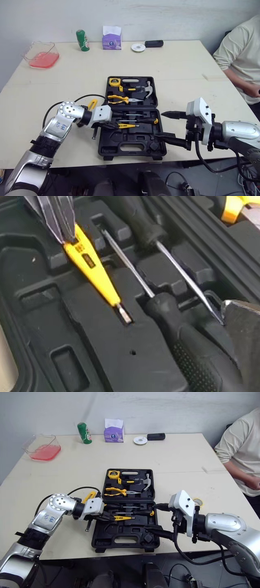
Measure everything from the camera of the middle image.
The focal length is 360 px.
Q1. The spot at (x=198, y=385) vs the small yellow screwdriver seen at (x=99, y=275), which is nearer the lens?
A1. the spot at (x=198, y=385)

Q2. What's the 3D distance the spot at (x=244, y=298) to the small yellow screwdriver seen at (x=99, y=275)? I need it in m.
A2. approx. 0.089 meters

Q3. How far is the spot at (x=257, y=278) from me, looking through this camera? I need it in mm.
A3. approx. 234 millimeters

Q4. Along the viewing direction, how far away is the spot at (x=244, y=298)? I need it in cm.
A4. approx. 22.8 centimeters

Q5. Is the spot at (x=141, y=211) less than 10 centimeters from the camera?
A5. no

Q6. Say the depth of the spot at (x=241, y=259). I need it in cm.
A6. approx. 24.1 centimeters

